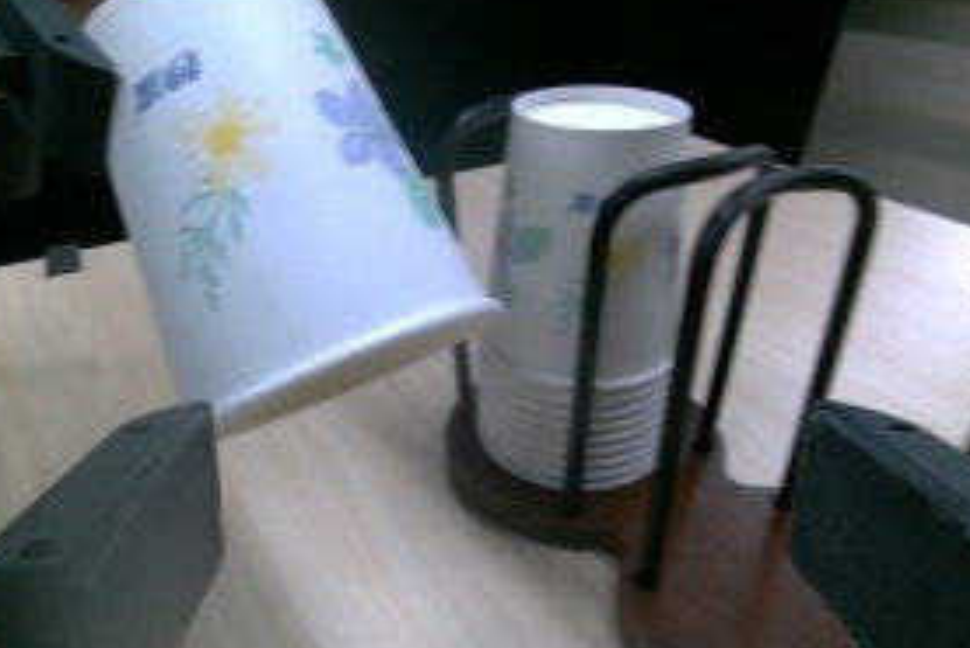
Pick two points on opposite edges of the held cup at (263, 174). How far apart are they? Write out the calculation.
True span: about 5.4 cm
Opposite edges: (128, 230), (390, 122)
Span in pixels = sqrt((390 - 128)^2 + (230 - 122)^2) = 283 px
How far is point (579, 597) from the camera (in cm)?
24.4
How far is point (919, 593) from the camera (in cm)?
7.2
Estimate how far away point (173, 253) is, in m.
0.137
